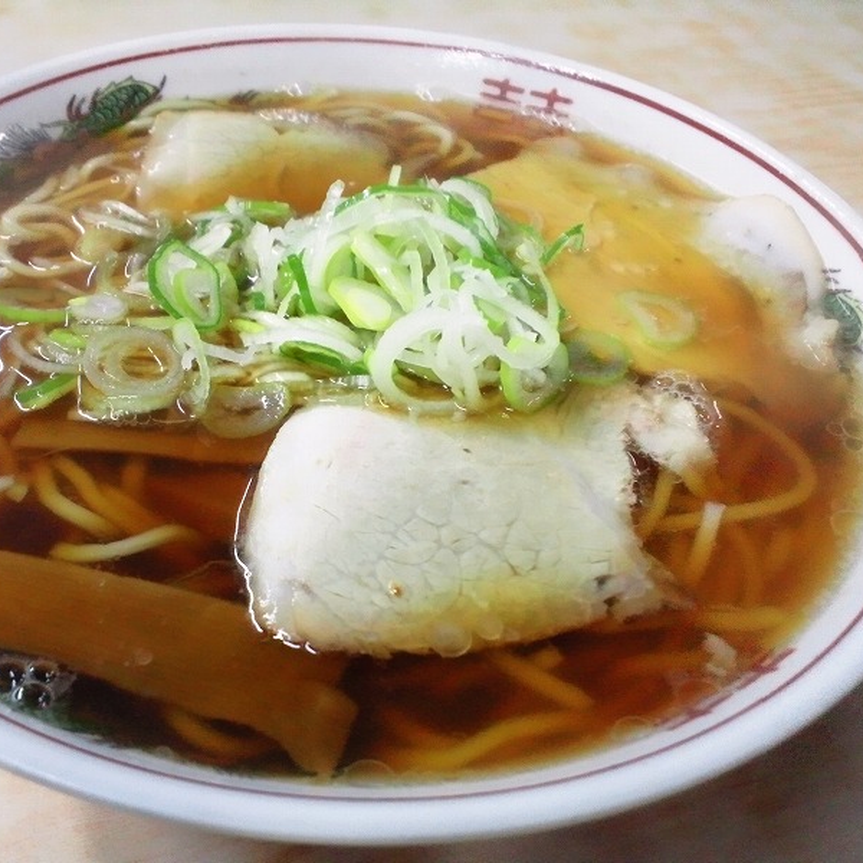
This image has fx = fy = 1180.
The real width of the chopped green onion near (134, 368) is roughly 16 millimetres.
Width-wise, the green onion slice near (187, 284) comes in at 13 millimetres.
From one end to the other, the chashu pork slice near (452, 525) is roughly 77 millimetres.
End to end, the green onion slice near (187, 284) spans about 18 millimetres.
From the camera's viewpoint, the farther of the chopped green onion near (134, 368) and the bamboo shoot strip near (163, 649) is the chopped green onion.
